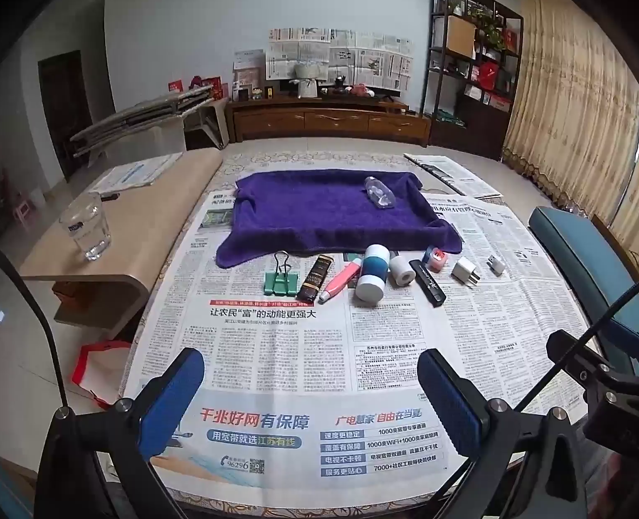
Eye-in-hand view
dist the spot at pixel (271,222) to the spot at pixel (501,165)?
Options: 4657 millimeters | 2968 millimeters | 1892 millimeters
2968 millimeters
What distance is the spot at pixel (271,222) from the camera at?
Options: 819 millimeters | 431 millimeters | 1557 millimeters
431 millimeters
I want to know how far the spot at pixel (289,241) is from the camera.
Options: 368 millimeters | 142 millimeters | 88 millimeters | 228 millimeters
368 millimeters
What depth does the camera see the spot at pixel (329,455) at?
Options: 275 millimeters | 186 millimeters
186 millimeters
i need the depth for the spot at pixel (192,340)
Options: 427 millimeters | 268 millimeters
268 millimeters
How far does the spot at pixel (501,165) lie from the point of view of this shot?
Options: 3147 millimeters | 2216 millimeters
2216 millimeters
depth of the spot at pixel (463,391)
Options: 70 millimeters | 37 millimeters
70 millimeters
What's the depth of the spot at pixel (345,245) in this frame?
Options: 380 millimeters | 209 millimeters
380 millimeters
